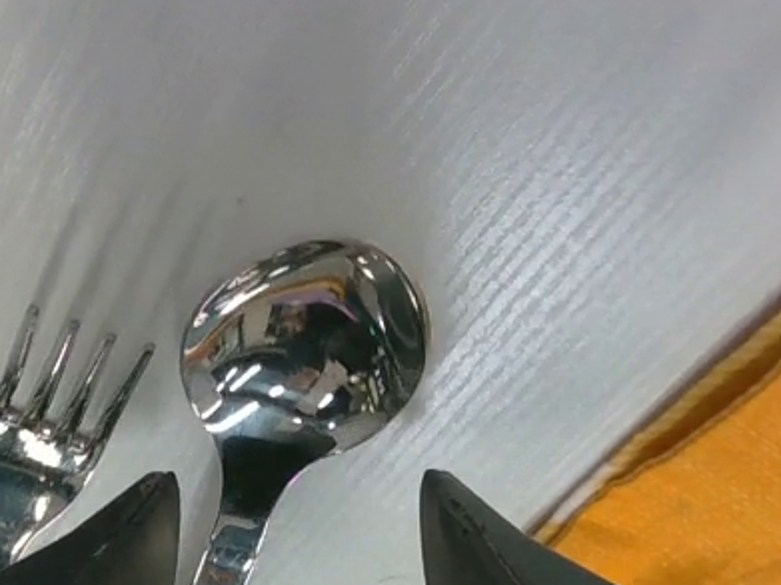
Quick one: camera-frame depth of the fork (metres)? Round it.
0.16
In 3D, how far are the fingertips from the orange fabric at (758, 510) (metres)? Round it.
0.10
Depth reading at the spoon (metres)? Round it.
0.14
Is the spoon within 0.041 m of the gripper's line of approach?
yep
